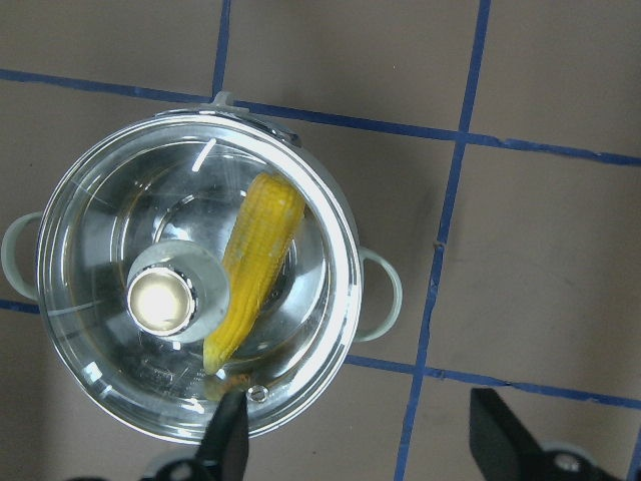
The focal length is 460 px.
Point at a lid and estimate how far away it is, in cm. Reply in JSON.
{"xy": [138, 220], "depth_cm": 42.0}
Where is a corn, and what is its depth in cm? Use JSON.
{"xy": [270, 214], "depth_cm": 37.0}
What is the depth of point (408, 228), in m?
0.46
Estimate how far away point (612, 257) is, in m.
0.45
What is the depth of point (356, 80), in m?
0.45
